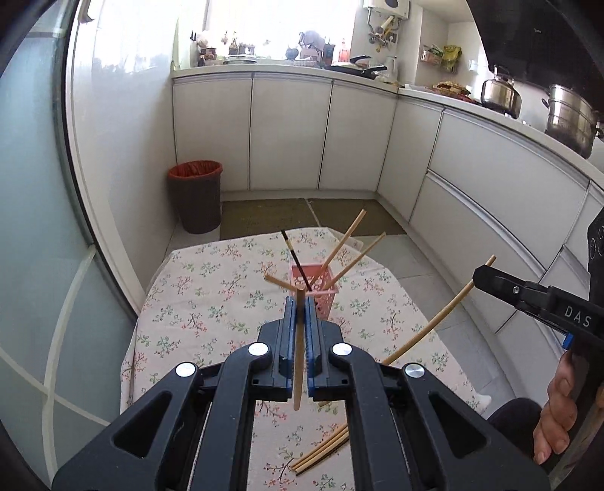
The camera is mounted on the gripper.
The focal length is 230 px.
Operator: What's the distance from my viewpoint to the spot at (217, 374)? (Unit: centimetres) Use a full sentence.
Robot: Looking through the camera, the spot at (217, 374) is about 7.2 cm away.
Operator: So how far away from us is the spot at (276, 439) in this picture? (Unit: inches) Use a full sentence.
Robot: The z-distance from the camera to the spot at (276, 439) is 10.2 in.
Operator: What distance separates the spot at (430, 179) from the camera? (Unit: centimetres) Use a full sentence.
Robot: The z-distance from the camera to the spot at (430, 179) is 94.9 cm.
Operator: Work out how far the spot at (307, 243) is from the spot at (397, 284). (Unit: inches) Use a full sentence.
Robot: The direct distance between the spot at (307, 243) and the spot at (397, 284) works out to 10.2 in.
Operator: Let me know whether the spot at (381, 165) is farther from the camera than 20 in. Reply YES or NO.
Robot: YES
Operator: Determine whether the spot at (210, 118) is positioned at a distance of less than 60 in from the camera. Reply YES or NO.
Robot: YES
